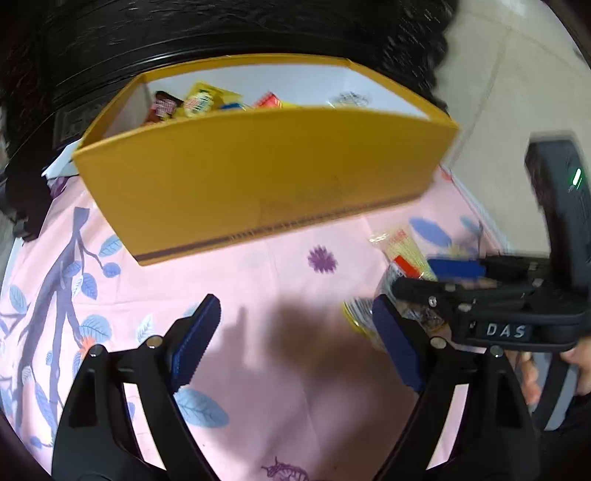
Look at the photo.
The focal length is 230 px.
Out of the yellow cardboard box at (258, 173) and the spot at (277, 303), the one further from the camera is the spot at (277, 303).
The depth of the spot at (155, 355) is 6.2 cm.
The estimated depth of the pink cloth at (258, 370) from the camera is 13.4 cm.
